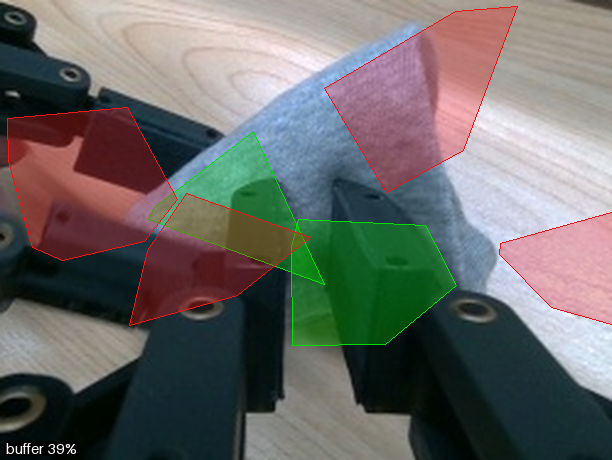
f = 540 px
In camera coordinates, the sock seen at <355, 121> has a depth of 89 mm.
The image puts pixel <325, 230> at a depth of 97 mm.
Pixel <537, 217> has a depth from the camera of 141 mm.
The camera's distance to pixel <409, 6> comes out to 176 mm.
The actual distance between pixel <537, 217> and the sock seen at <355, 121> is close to 74 mm.
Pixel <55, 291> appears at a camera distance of 84 mm.
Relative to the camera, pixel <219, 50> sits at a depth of 180 mm.
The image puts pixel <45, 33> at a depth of 195 mm.
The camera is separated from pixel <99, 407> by 60 mm.
